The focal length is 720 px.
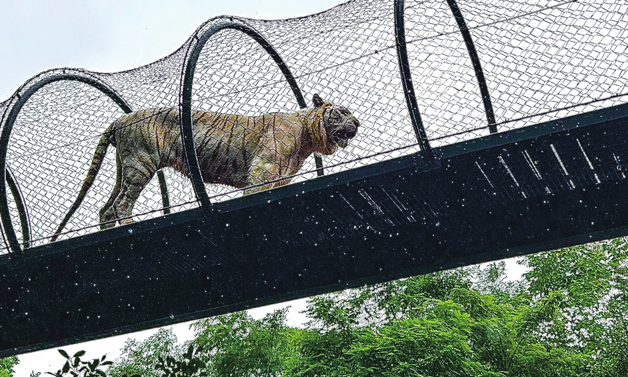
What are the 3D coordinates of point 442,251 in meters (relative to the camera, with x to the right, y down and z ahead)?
(0.60, 0.29, 3.37)

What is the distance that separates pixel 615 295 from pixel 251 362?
9.13 metres

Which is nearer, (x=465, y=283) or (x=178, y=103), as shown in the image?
(x=178, y=103)

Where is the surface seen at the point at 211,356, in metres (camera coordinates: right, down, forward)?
(-2.84, 4.63, 19.80)

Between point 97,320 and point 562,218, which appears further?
point 97,320

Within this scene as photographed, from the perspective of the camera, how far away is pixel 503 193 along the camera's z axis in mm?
3199

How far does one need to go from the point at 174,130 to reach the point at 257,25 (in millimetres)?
906

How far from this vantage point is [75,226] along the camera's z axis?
13.2ft

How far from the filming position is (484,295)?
53.9 ft

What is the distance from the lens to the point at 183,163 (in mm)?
4025

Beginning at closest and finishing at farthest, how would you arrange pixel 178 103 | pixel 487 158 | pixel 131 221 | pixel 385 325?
pixel 487 158, pixel 178 103, pixel 131 221, pixel 385 325

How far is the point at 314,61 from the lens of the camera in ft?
13.0

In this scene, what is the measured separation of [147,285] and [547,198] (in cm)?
207

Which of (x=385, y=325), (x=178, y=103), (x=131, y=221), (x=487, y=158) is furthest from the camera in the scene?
(x=385, y=325)

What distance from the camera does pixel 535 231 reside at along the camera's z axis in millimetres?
3238

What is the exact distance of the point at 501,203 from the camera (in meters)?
3.26

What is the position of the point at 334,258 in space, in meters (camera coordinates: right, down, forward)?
(0.10, 0.34, 3.52)

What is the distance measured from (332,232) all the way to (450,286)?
15.3 m

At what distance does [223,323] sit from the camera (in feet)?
65.5

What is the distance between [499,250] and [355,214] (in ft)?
2.22

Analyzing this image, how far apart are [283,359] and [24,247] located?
557 inches

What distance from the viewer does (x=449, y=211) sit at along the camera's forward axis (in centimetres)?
328
